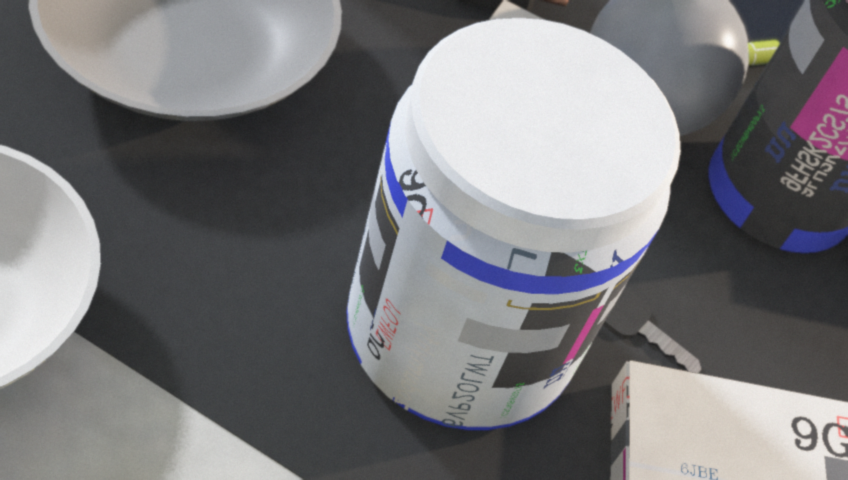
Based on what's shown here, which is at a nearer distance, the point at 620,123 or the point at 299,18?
the point at 620,123

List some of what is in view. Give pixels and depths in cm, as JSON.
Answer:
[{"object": "jar", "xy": [507, 219], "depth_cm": 31.6}, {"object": "ball", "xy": [682, 52], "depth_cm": 45.9}]

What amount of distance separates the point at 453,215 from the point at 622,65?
0.241 ft

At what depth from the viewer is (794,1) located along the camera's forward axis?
0.91 metres

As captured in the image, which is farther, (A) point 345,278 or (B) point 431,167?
(A) point 345,278

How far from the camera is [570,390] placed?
16.87 inches

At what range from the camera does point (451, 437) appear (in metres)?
0.41

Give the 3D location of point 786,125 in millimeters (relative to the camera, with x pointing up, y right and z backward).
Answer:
(43, 135, -438)

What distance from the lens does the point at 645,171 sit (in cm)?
33.1

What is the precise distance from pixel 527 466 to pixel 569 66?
0.468ft

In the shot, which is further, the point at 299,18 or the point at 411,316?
the point at 299,18

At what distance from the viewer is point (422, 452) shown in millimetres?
403

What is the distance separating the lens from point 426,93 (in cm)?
33.3

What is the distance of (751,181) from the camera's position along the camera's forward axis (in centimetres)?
46.5

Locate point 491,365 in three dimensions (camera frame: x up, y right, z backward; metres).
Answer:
(-0.039, 0.021, -0.369)

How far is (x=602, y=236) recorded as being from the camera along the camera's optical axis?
1.061ft

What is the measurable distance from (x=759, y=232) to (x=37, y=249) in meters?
0.28

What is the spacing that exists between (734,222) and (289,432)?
0.674 ft
